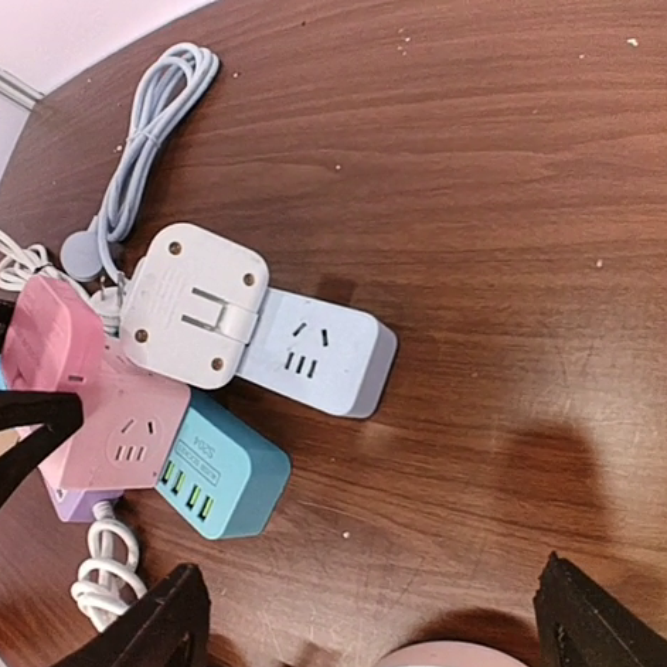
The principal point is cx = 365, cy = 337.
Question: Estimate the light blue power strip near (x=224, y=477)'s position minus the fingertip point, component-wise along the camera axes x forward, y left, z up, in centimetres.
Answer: (11.1, 6.5, -0.9)

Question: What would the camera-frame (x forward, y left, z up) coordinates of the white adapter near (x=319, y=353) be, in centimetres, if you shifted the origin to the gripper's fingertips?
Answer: (10.9, 2.1, 4.8)

